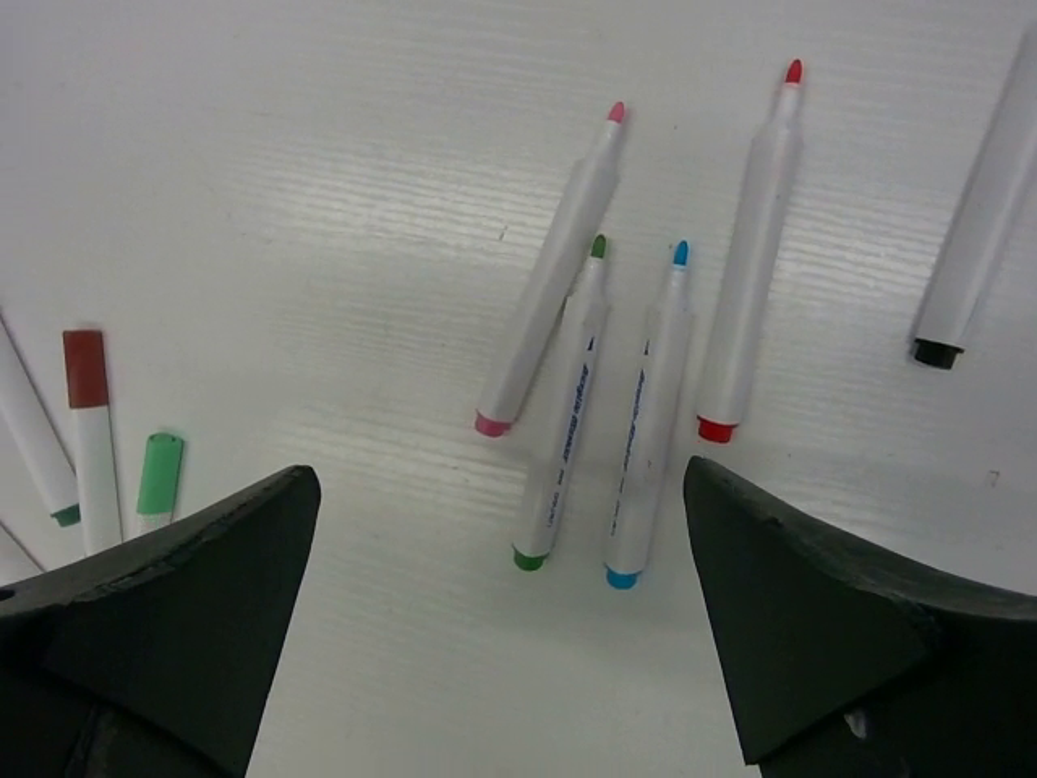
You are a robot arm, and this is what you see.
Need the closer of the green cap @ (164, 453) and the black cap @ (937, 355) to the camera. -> The black cap, I think.
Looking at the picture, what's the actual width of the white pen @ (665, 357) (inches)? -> Around 0.5 inches, I'd say.
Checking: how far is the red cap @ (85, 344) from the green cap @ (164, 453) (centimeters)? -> Approximately 5.2 centimeters.
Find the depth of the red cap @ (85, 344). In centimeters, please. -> 24.5 centimeters.
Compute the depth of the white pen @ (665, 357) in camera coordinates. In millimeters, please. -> 203 millimeters from the camera.
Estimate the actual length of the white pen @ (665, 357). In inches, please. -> 4.5 inches.
